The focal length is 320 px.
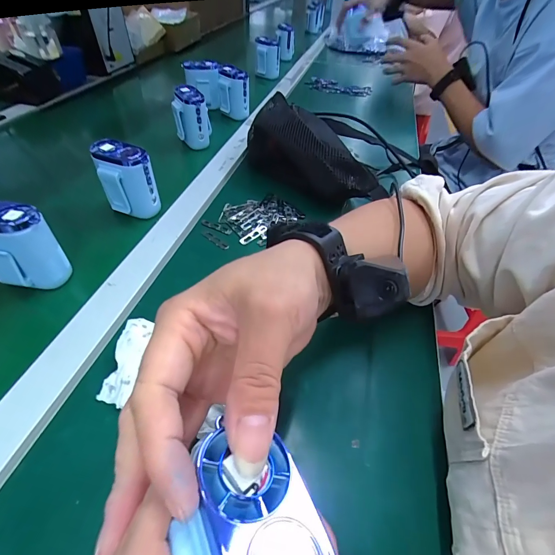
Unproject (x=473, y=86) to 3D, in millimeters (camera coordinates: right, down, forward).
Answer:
(440, -428, 720)

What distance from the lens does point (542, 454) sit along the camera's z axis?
6.10 inches

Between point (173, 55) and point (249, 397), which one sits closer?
point (249, 397)

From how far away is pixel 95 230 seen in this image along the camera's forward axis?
0.754 metres

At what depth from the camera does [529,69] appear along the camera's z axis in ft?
1.835

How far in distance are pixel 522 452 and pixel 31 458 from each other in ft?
1.005

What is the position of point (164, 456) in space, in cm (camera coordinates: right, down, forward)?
(-3.8, 6.0, 10.7)

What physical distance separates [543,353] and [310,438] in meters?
0.164

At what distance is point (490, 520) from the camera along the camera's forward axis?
0.549ft

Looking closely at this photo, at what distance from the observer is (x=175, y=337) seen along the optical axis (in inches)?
5.35

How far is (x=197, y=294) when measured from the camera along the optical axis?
14.9cm

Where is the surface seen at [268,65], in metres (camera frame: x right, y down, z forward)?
(-0.025, -0.569, 0.860)

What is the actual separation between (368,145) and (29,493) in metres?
0.603

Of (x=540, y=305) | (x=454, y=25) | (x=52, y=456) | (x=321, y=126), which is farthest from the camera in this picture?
(x=454, y=25)

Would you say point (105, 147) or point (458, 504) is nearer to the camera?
point (458, 504)

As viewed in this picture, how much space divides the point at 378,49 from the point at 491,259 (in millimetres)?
1113

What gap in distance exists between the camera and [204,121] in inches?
21.41

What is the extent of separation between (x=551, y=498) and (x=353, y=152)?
52.9 centimetres

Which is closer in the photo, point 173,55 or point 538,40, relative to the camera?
point 538,40

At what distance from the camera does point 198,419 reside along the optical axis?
0.168m

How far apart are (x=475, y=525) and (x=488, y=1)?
935mm

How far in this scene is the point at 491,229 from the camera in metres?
0.234

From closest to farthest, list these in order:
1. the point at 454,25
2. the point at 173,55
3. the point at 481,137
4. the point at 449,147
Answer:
the point at 481,137 → the point at 449,147 → the point at 173,55 → the point at 454,25
